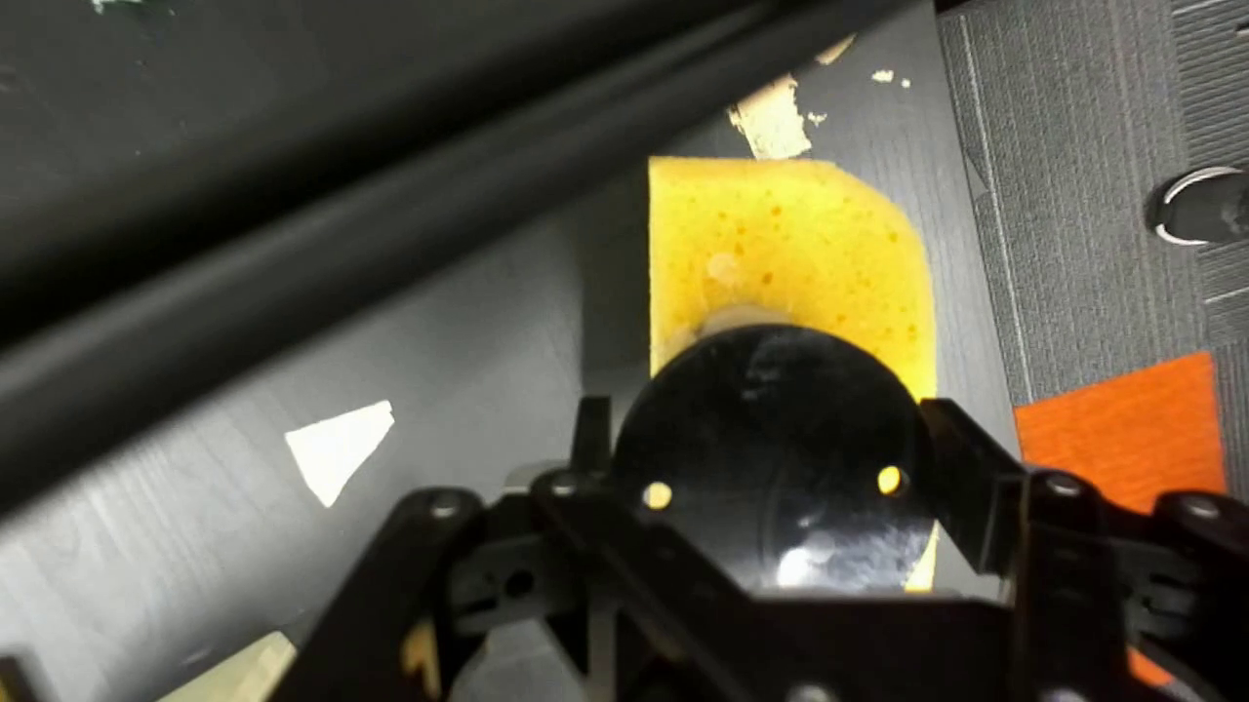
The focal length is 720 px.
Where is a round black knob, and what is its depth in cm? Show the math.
Pixel: (772, 477)
Edges: (666, 365), (919, 555)
Apparent span = sqrt((919 - 666)**2 + (555 - 365)**2) = 316 px
Real span ~ 6.4 cm
Distance from the camera = focal length * real span / apparent span = 720 * 6.4 / 316 = 14.6 cm
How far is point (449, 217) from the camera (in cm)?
30.5
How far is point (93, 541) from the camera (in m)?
0.33
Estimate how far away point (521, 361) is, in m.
0.32
